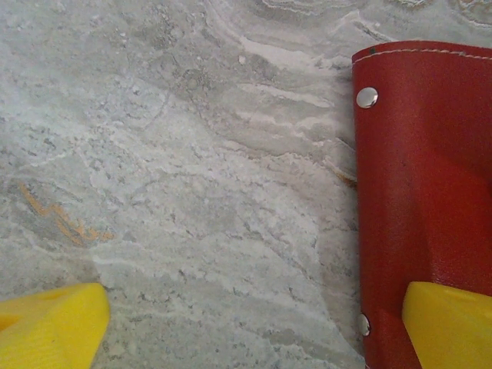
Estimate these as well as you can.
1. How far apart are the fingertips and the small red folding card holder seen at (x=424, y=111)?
Approximately 0.077 meters
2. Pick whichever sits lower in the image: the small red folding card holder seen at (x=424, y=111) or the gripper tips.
The gripper tips
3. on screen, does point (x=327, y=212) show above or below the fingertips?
Above
